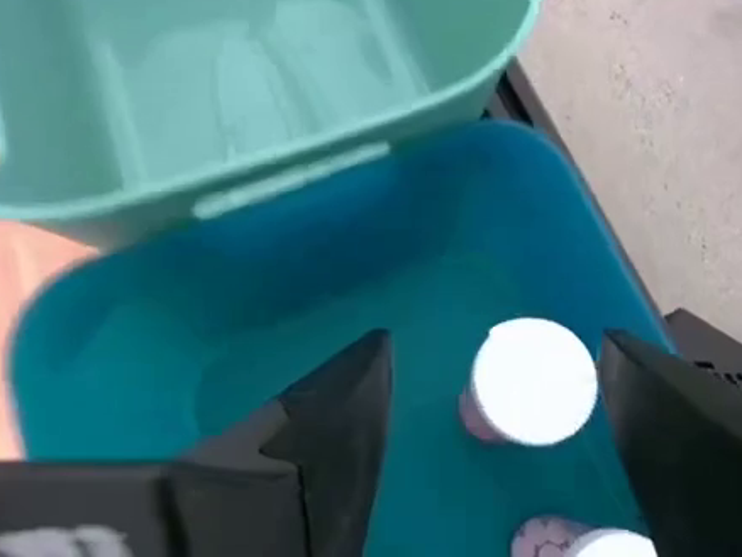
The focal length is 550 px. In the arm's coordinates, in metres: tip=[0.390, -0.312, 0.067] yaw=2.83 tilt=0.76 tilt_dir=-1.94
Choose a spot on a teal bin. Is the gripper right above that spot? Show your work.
Teal bin: pixel (204, 71)
Where the gripper would land: (489, 354)
Error right in the image ≈ -0.098 m
Error up in the image ≈ 0.121 m
Image right, in the arm's axes = (cos(yaw), sin(yaw)) = (cos(2.83), sin(2.83)) = (-0.952, 0.307)
Image up, in the arm's axes = (-sin(yaw), cos(yaw)) = (-0.307, -0.952)
Move = error right × image right + error up × image up = -0.098 × (-0.952, 0.307) + 0.121 × (-0.307, -0.952) = (0.056, -0.145) m
New position = tip + move = (0.390, -0.312) + (0.056, -0.145) = (0.446, -0.457) m
Length of the move = √(0.056² + (-0.145)²) = 0.155 m
Lined up (within 0.02 m)? 0.155 ≥ 0.02, so no
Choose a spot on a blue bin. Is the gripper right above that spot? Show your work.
Blue bin: pixel (444, 241)
Where the gripper would land: (489, 354)
Error right in the image ≈ -0.006 m
Error up in the image ≈ 0.049 m
Image right, in the arm's axes = (cos(yaw), sin(yaw)) = (cos(2.83), sin(2.83)) = (-0.952, 0.307)
Image up, in the arm's axes = (-sin(yaw), cos(yaw)) = (-0.307, -0.952)
Move = error right × image right + error up × image up = -0.006 × (-0.952, 0.307) + 0.049 × (-0.307, -0.952) = (-0.009, -0.048) m
New position = tip + move = (0.390, -0.312) + (-0.009, -0.048) = (0.381, -0.360) m
Length of the move = √((-0.009)² + (-0.048)²) = 0.049 m
Lined up (within 0.02 m)? 0.049 ≥ 0.02, so no
